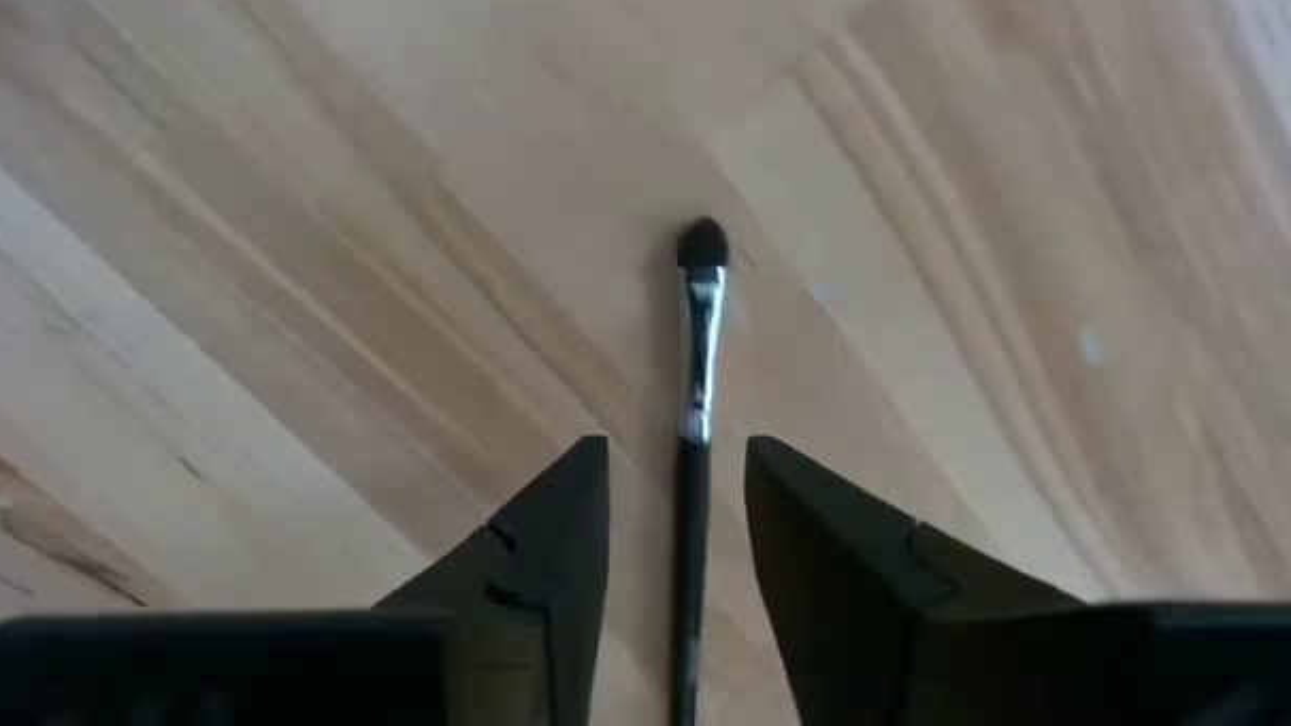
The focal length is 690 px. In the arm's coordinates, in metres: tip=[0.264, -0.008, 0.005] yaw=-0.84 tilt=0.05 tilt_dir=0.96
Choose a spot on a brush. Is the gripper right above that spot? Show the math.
Brush: pixel (693, 416)
Where the gripper would land: (679, 418)
Gap right in the picture ≈ 0.002 m
Gap up in the picture ≈ 0.001 m
Picture right, in the arm's axes = (cos(yaw), sin(yaw)) = (cos(-0.84), sin(-0.84)) = (0.667, -0.745)
Picture up, in the arm's axes = (-sin(yaw), cos(yaw)) = (0.745, 0.667)
Move = gap right * picture right + gap up * picture up = 0.002 * (0.667, -0.745) + 0.001 * (0.745, 0.667) = (0.002, -0.001) m
Target = tip + move = (0.264, -0.008) + (0.002, -0.001) = (0.266, -0.009) m
Length of the move = sqrt(0.002^2 + (-0.001)^2) = 0.002 m
Lined up (within 0.02 m)? 0.002 < 0.02, so yes
